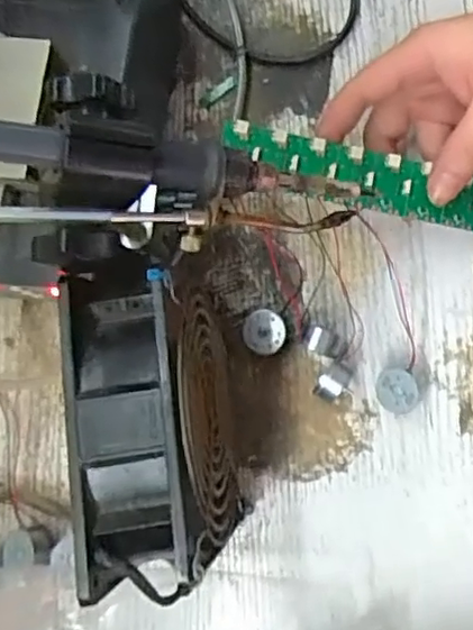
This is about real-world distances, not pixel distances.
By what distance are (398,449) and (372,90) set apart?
0.623 feet

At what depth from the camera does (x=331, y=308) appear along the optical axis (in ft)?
1.208

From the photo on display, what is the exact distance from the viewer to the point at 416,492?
351mm

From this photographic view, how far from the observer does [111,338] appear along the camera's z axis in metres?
0.280

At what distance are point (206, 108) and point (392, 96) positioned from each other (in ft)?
0.393

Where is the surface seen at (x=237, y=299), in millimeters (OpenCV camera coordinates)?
(3, -10, 379)

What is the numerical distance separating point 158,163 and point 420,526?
0.757 feet

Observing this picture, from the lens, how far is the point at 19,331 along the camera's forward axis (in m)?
0.397

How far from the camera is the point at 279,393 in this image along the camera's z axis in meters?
0.369

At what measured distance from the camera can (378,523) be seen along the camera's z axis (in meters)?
0.353

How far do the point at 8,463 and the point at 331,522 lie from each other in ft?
0.573

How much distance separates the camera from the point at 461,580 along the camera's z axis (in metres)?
0.342

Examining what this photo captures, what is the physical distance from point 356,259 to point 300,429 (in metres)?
0.098

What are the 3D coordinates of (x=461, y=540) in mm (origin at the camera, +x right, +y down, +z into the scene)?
(118, 116, 343)

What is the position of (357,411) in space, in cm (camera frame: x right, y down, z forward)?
(6.8, 5.1, 36.0)

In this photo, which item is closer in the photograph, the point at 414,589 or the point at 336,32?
the point at 414,589

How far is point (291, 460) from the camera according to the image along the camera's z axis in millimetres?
365

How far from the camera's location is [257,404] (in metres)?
0.370

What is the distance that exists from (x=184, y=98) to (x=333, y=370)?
0.185 m

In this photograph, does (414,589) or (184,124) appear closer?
(414,589)
